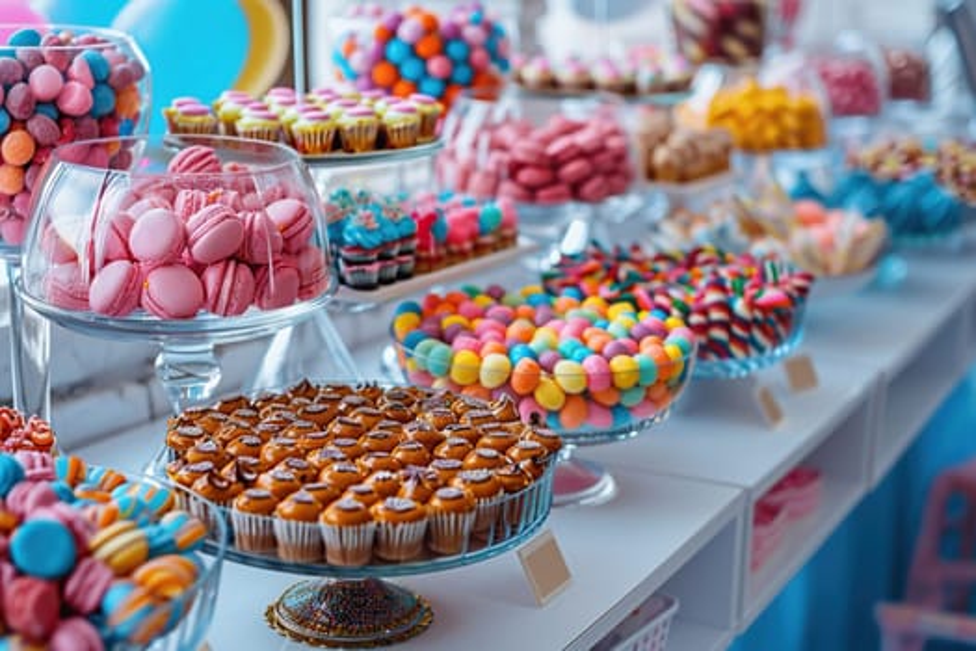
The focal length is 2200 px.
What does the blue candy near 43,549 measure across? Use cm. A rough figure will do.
Best guess: 4 cm.
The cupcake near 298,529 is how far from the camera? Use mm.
Roughly 1537 mm.
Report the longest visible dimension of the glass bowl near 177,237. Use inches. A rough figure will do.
Estimated 9 in.
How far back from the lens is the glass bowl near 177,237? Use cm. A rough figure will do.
Close to 170 cm.
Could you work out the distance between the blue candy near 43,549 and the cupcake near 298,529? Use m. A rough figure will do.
~0.23 m
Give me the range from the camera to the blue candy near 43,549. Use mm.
1359 mm or so.
